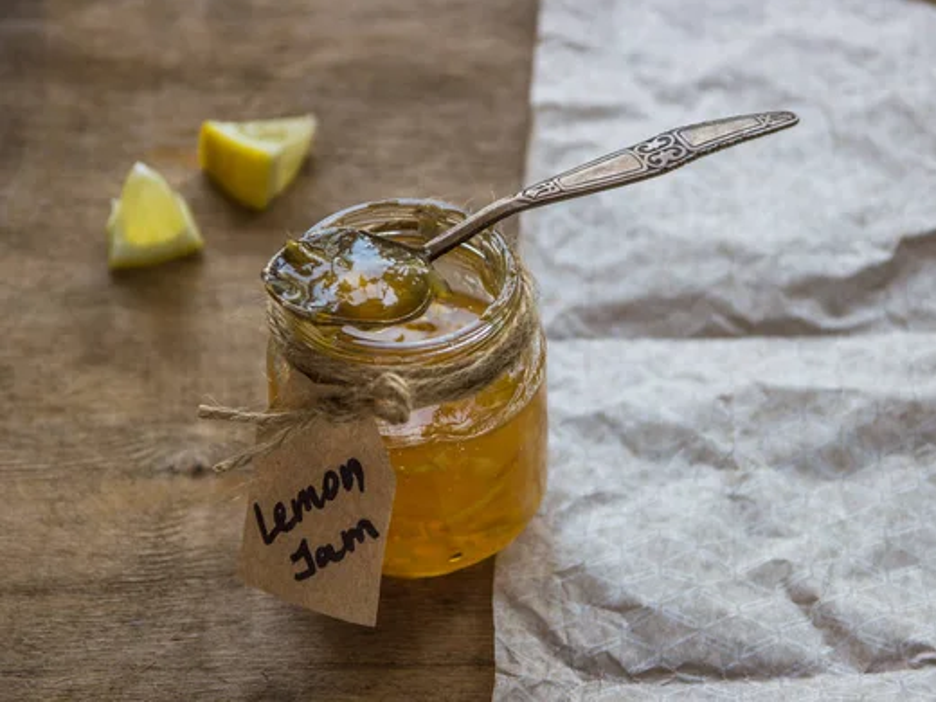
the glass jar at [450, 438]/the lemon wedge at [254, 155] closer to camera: The glass jar
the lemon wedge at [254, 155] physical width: 0.027 m
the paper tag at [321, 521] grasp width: 0.033 m
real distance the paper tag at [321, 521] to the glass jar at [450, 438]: 0.036 m
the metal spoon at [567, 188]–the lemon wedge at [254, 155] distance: 0.164 m
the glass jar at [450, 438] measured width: 0.067 m
